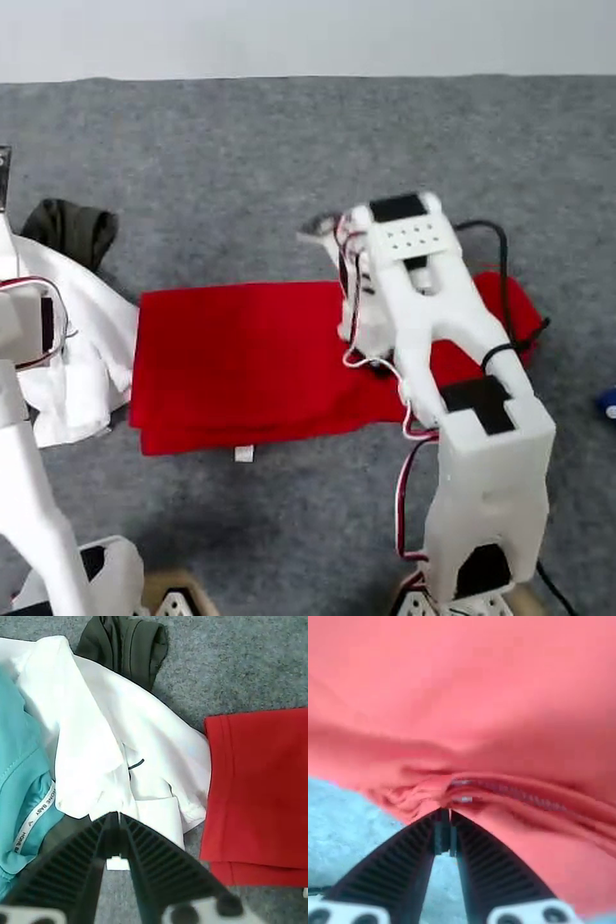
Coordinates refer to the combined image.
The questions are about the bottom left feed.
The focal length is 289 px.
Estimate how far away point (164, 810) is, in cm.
23.3
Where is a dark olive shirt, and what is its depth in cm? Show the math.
Position in the image: (125, 642)
Endpoints: (84, 627), (163, 660)
Span in the image = √((163 - 84)² + (660 - 627)²) = 86 px
Real span ≈ 7.9 cm
Distance from the camera = focal length × real span / span in the image = 289 × 7.9 / 86 = 26.5 cm
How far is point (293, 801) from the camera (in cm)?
23.8
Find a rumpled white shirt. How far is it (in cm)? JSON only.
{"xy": [106, 744], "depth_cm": 21.6}
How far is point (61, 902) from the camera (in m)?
0.081
